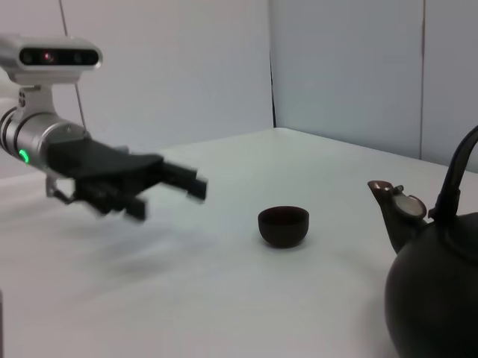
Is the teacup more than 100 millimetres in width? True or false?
false

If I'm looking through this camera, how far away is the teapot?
About 216 millimetres from the camera.

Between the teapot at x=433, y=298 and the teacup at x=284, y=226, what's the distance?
I'd say 214 millimetres.

